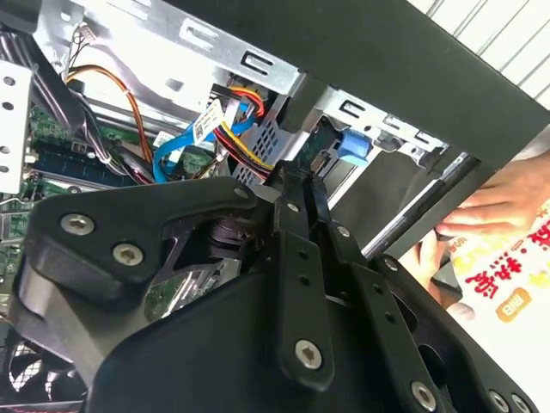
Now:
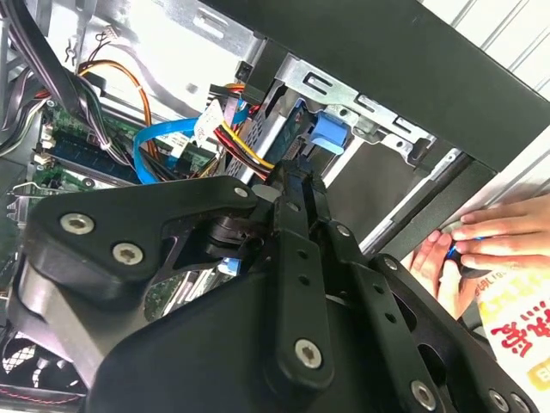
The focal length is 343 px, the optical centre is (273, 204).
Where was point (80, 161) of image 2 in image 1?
[68, 173]
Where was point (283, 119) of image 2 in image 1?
[306, 134]
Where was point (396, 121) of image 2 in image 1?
[417, 135]
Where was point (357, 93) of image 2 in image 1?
[386, 114]
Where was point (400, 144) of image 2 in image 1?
[413, 150]
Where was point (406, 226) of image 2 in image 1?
[416, 222]
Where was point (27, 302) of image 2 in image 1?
on the gripper
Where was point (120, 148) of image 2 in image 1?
[119, 160]
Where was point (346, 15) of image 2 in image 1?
[386, 49]
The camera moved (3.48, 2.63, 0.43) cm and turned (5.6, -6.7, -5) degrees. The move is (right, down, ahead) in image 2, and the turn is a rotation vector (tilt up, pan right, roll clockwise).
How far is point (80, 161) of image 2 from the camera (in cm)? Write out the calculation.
In image 1: (68, 173)
Lens distortion: small
With the camera's turn undone = (68, 173) rotated by (-5.6, 6.7, 5) degrees = (122, 193)
Shift in x = 122 - 80 = 42 px
Pixels from centre = 122 - 273 = -151 px
Depth = (focal length × move right - pixels from centre × move ahead) / shift = (343 × 3.48 - (-151) × 0.43) / 42 = (1193.64 - (-64.93)) / 42 = 1258.57 / 42 = 30.0 cm
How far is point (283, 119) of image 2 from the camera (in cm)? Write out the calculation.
In image 1: (306, 134)
Lens distortion: small
With the camera's turn undone = (306, 134) rotated by (-5.6, 6.7, 5) degrees = (351, 172)
Shift in x = 351 - 283 = 68 px
Pixels from centre = 351 - 273 = 78 px
Depth = (focal length × move right - pixels from centre × move ahead) / shift = (343 × 3.48 - 78 × 0.43) / 68 = (1193.64 - 33.54) / 68 = 1160.1 / 68 = 17.1 cm
